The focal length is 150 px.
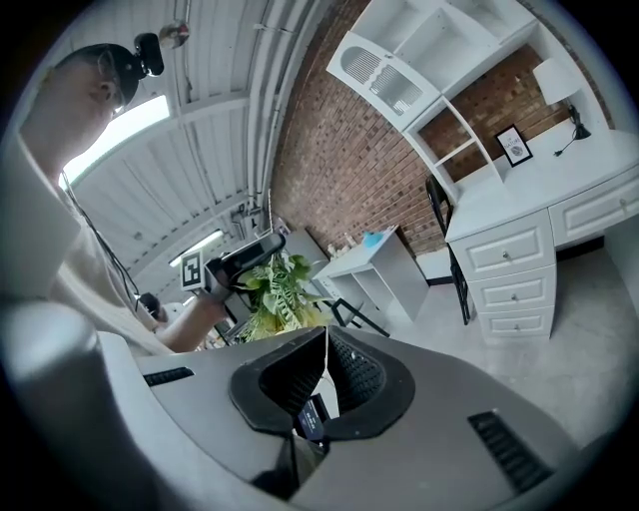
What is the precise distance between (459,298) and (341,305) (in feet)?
2.645

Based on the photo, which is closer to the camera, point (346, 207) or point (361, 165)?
point (361, 165)

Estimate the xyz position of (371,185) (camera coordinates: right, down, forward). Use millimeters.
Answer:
(412, -636, 1282)

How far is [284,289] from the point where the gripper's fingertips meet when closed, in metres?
0.098

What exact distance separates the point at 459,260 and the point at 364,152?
1.116 m

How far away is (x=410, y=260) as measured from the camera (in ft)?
4.340

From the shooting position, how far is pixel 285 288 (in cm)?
19.3

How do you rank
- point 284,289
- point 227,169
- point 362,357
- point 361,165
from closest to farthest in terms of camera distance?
point 362,357, point 284,289, point 361,165, point 227,169

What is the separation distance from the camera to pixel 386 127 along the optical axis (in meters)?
0.873

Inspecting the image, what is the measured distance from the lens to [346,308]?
3.674ft

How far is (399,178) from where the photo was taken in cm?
106.8

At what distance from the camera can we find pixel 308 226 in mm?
2515

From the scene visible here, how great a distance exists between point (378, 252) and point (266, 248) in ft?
3.450

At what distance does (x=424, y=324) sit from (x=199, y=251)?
1454 mm

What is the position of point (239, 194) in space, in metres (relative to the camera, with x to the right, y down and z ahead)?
(-1.780, -1.220, 2.680)

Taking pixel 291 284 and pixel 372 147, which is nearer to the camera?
pixel 291 284

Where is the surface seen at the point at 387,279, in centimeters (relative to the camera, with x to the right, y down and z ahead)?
(47.9, 20.3, 112.9)

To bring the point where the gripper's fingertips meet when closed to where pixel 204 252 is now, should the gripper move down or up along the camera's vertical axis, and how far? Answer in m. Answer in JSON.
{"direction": "up", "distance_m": 0.057}

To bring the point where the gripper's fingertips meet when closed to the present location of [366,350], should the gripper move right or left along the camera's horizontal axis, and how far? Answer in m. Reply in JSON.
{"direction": "right", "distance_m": 0.028}

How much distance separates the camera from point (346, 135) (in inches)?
44.04

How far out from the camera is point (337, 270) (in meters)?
1.537

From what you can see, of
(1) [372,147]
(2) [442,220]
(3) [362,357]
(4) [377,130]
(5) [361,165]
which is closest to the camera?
(3) [362,357]

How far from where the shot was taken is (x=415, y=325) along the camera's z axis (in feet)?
3.646

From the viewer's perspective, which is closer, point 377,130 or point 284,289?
point 284,289

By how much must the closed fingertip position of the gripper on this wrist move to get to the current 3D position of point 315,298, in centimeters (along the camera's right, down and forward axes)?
(-1.0, 1.0, 10.1)

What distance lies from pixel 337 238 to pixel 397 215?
38.78 inches

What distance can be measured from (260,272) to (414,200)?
1.282 m
